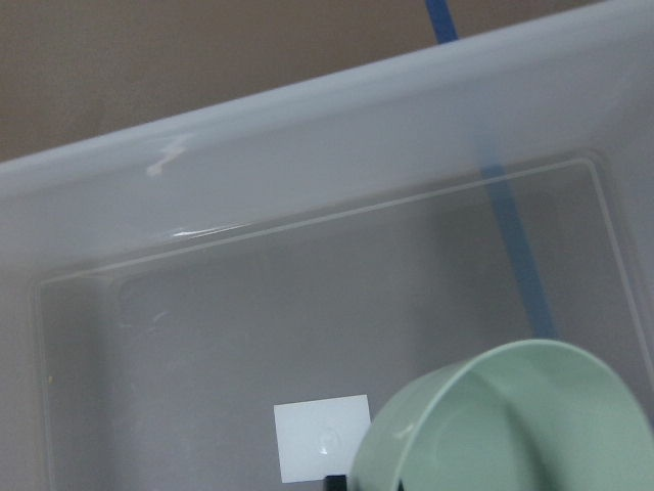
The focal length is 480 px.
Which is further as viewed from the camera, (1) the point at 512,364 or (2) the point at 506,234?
(2) the point at 506,234

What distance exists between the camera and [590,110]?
0.18m

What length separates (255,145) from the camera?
0.532ft

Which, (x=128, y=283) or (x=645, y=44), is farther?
(x=128, y=283)

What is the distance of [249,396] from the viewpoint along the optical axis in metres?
0.23

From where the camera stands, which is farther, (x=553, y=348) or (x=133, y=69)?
(x=133, y=69)

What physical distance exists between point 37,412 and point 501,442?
0.23m

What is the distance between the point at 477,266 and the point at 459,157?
51 mm

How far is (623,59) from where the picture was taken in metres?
0.15

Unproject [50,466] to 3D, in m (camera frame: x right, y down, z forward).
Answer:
(-0.142, 0.112, 0.242)

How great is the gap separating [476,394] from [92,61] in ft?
0.89

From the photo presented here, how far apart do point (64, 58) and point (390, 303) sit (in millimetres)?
236

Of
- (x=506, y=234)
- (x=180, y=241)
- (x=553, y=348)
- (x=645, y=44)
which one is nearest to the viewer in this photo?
(x=645, y=44)

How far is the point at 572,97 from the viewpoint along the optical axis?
0.17 metres

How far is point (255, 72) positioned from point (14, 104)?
0.15 meters

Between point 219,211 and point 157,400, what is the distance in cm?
10.1

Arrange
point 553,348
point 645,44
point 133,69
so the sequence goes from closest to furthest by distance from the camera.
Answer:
point 645,44 < point 553,348 < point 133,69

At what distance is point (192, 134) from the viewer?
0.15 metres

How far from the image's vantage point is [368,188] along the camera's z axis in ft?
0.74

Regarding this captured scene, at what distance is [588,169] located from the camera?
21.9 cm

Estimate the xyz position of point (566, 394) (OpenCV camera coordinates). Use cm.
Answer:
(8.9, 5.5, 17.7)

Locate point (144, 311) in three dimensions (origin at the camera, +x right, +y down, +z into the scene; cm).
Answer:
(-9.5, 3.3, 24.6)

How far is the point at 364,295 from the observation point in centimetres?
22.7
